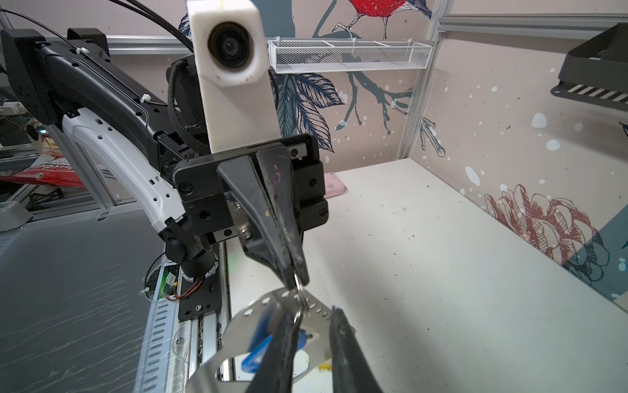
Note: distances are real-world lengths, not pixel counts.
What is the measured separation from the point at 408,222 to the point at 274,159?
1.799 ft

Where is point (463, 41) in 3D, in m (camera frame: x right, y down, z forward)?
(0.441, -0.416, 0.646)

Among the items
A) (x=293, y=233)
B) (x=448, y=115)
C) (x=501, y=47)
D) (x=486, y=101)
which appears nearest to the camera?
(x=293, y=233)

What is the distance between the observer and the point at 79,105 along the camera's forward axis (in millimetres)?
297

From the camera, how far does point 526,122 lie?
549 mm

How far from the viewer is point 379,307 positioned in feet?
1.374

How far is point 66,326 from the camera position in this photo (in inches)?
14.99

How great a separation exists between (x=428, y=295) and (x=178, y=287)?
500 millimetres

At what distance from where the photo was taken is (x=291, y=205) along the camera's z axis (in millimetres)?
116

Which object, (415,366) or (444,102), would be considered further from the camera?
(444,102)

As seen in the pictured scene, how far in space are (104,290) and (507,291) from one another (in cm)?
80.4

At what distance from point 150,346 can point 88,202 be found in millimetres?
508

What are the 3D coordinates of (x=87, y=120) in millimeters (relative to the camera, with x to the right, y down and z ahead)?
(-319, -96, 311)

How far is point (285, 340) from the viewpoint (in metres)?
0.074

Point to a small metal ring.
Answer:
(299, 289)

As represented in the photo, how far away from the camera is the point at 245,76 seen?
120 millimetres

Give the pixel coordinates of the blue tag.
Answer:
[258,347]

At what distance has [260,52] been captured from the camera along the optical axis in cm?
11.7

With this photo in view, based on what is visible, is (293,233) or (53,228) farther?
(53,228)
